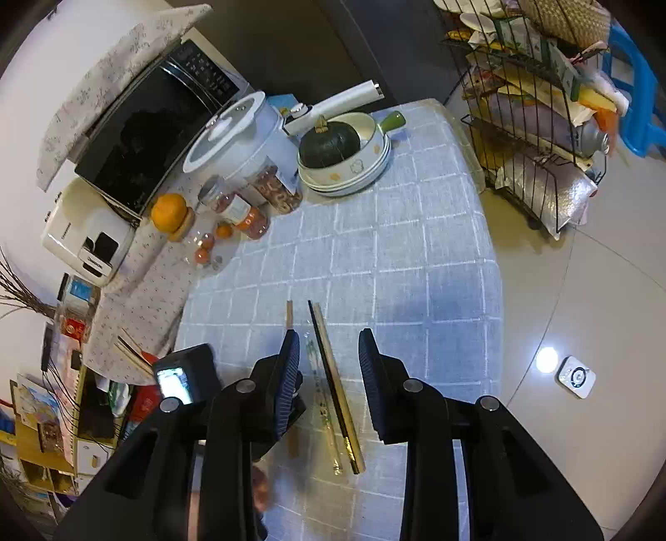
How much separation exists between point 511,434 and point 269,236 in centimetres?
47.8

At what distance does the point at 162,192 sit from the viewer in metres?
0.572

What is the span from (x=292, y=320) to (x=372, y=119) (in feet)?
1.138

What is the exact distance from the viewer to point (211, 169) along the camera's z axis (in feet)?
1.340

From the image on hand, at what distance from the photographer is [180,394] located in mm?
163

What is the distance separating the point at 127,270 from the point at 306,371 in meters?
0.622

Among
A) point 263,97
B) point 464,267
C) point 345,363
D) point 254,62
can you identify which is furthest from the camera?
point 254,62

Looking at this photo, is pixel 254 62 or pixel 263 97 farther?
pixel 254 62

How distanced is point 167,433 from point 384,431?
0.213 feet

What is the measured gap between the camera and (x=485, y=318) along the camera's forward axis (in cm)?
24.8

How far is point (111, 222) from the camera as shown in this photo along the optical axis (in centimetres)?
52.5

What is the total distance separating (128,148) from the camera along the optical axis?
0.424m

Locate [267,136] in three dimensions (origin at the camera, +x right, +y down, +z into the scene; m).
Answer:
(-0.114, -0.260, 0.421)

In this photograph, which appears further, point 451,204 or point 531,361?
point 531,361

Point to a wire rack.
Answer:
(537, 108)

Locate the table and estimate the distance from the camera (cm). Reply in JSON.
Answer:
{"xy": [416, 258], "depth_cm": 31.9}

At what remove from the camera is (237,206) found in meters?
0.423

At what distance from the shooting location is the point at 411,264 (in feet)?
1.048

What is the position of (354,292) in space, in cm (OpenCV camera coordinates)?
(3.4, 2.4, 34.5)

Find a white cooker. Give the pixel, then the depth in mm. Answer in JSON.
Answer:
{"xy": [233, 137], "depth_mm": 378}
